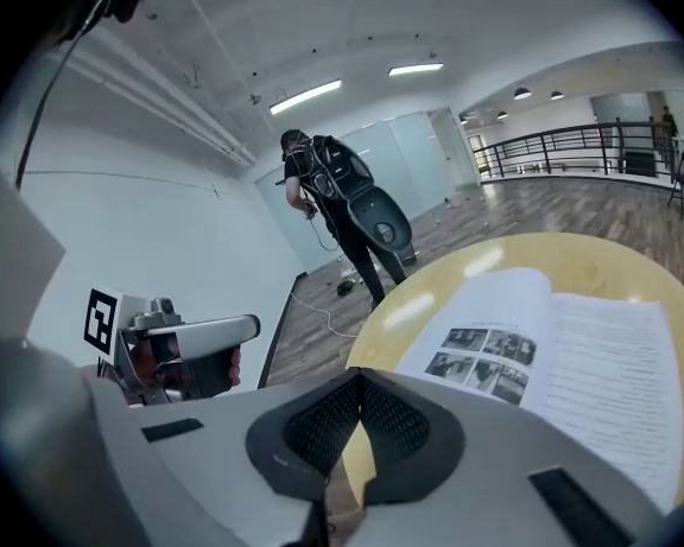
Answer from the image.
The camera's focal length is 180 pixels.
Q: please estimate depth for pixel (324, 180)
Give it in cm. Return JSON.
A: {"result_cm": 101}
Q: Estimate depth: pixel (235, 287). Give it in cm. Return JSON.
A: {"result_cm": 188}
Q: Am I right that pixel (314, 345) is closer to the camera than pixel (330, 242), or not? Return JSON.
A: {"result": true}
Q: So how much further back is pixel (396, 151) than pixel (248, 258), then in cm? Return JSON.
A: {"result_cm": 103}
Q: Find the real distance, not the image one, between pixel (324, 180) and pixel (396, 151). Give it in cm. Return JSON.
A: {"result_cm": 354}
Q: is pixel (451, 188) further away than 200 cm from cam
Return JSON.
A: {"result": true}
